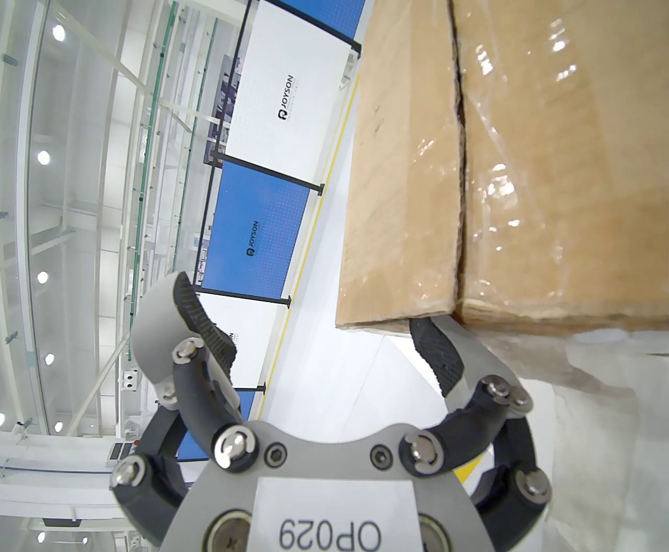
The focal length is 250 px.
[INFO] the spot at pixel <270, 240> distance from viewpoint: 9.3 ft
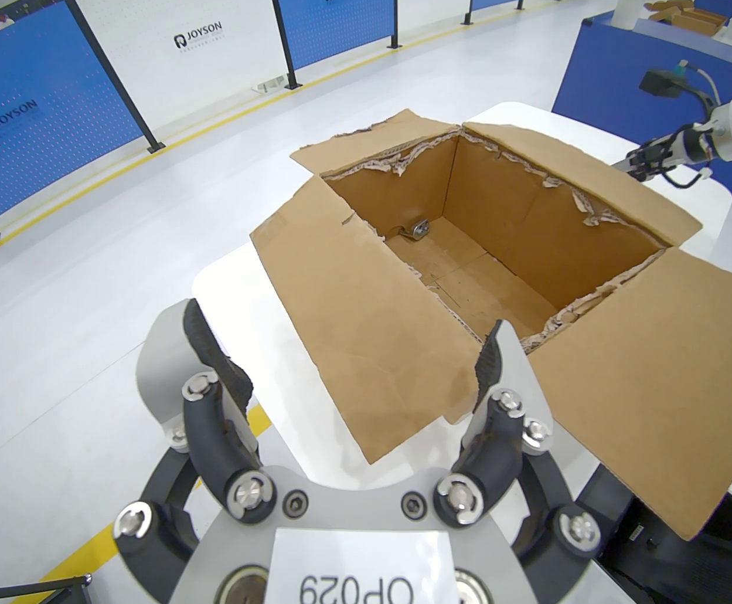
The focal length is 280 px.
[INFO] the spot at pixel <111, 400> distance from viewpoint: 3.2 ft
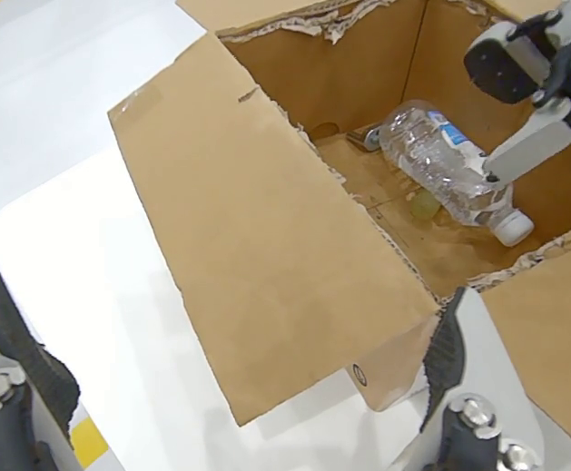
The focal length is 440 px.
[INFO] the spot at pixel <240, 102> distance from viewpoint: 1.1 ft
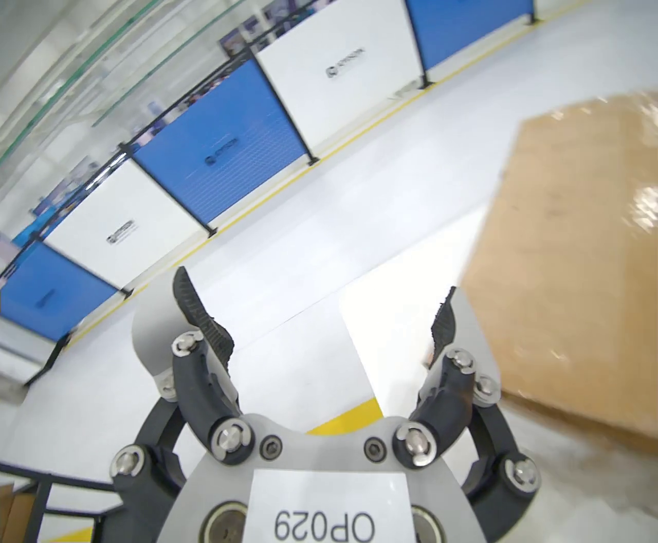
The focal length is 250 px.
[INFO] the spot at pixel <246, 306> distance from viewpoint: 5.4 ft
